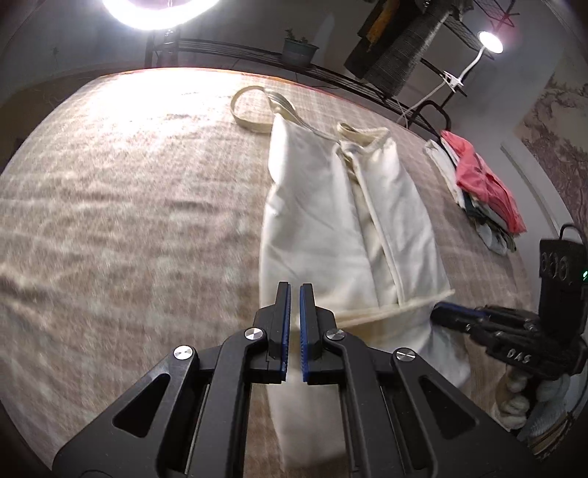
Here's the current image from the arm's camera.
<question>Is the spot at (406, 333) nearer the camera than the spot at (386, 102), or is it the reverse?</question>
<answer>the spot at (406, 333)</answer>
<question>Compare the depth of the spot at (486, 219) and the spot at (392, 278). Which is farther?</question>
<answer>the spot at (486, 219)</answer>
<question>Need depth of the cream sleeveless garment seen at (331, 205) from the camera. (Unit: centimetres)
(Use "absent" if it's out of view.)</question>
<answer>about 20.3 cm</answer>
